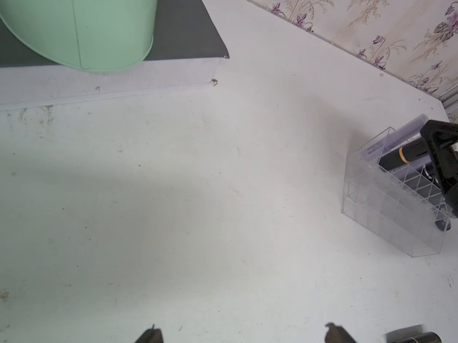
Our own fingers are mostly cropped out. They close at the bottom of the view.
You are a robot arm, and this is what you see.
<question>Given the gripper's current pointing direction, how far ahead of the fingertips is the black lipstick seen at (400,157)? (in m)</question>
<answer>Still 0.222 meters.</answer>
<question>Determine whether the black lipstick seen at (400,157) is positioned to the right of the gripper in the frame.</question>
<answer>Yep</answer>
